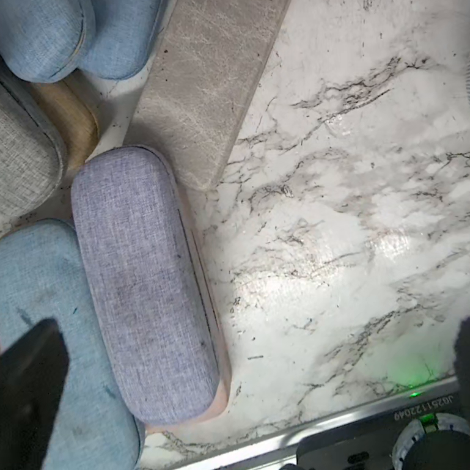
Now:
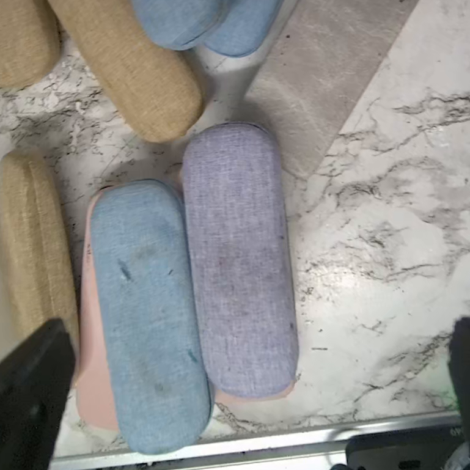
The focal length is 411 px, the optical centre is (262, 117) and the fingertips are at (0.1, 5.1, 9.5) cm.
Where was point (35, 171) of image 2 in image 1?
out of view
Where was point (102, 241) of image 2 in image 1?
out of view
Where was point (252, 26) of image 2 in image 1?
[129, 47]
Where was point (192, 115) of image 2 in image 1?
[86, 144]
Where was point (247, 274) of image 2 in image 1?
[147, 300]
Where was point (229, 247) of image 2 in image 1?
[125, 275]
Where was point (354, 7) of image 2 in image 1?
[227, 11]
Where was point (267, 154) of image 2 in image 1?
[152, 174]
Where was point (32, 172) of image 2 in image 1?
out of view
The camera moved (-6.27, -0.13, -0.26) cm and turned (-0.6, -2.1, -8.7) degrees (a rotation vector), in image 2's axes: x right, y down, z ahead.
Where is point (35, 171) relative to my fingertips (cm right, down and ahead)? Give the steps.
Same point in image 1: out of view, so can't triangulate
Depth by eye ≈ 28.0 cm
Right of the camera ≈ -15.5 cm
Down from the camera ≈ 3.4 cm
From the fingertips = (right, down, depth) - fingertips = (-15.5, 3.4, 28.0) - (0.1, 5.1, 9.5) = (-15.6, -1.7, 18.5) cm
Between the fingers? no
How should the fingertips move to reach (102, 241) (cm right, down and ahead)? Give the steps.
Same point in image 1: out of view, so can't triangulate
Depth by eye ≈ 26.2 cm
Right of the camera ≈ -10.2 cm
Down from the camera ≈ 7.4 cm
From the fingertips = (right, down, depth) - fingertips = (-10.2, 7.4, 26.2) - (0.1, 5.1, 9.5) = (-10.3, 2.3, 16.7) cm
Between the fingers? no
